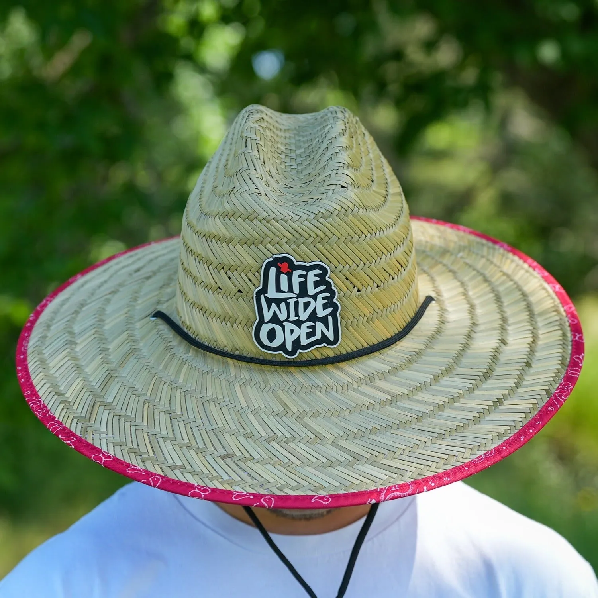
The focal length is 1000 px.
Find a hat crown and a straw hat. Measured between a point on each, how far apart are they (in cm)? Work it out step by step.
Hat crown: at (300, 224), depth ≈ 68.5 cm
Straw hat: at (302, 336), depth ≈ 69.5 cm
Offset in the image plane ≈ 7.7 cm
Depth offset = 69.5 − 68.5 = 1.0 cm
Distance = √(offset in the image plane² + depth offset²) = √(7.7² + 1.0²) = 7.8 cm
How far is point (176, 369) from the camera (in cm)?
72.9
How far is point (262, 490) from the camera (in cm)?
64.4
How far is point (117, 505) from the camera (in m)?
0.791
